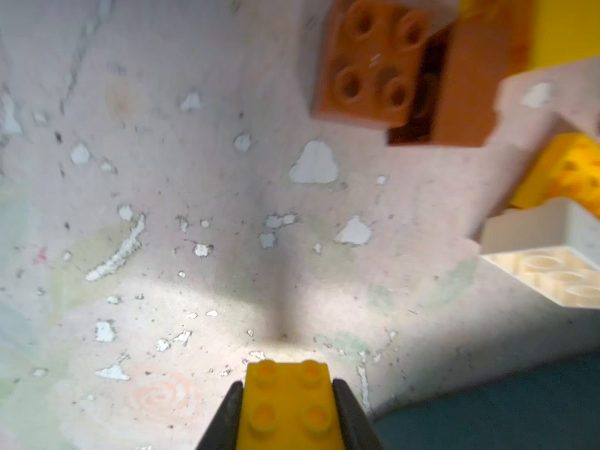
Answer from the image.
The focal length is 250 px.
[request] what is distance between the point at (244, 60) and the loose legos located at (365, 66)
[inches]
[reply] about 1.7 inches
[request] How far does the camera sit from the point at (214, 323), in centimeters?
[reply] about 12.2 centimeters
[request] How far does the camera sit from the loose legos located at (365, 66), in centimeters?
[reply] about 8.4 centimeters
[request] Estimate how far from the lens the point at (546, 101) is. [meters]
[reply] about 0.117 meters
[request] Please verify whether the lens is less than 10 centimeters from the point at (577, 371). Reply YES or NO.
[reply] NO
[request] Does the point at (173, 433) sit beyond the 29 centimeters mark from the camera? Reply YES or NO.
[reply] NO
